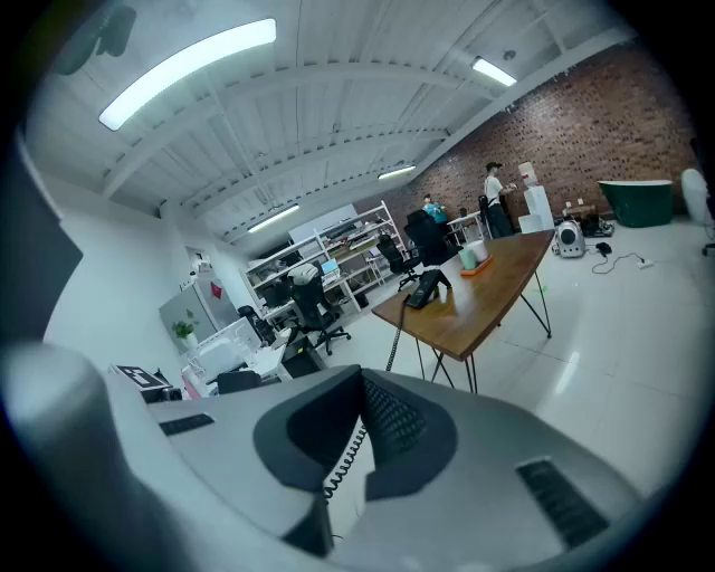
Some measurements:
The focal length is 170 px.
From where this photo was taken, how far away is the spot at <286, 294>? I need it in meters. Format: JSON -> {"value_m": 3.392}
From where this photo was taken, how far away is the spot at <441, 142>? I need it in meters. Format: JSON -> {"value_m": 3.333}
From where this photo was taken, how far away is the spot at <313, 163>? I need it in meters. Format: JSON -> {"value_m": 2.406}
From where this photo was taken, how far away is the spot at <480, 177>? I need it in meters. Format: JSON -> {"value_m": 2.905}
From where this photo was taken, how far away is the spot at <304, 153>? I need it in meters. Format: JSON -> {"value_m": 2.236}
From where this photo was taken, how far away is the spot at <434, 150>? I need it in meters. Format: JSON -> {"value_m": 3.567}
